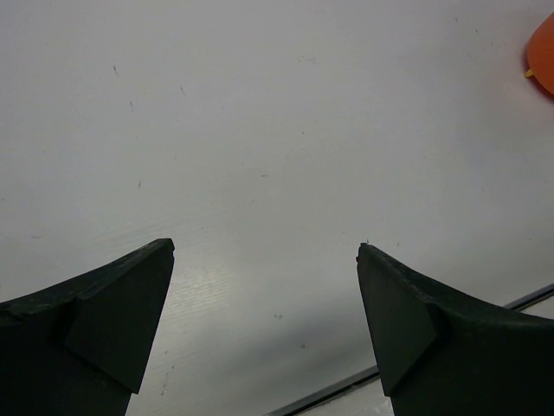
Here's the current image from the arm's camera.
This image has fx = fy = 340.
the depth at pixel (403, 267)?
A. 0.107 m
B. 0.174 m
A
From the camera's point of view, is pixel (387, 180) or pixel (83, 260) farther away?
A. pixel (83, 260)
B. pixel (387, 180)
B
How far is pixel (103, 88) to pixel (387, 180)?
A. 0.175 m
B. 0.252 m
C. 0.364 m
C
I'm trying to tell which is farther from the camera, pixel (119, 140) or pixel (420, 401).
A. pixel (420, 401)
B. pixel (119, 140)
B
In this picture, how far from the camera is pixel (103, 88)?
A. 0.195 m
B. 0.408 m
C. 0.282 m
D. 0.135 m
B
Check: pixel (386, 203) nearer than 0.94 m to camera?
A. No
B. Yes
B
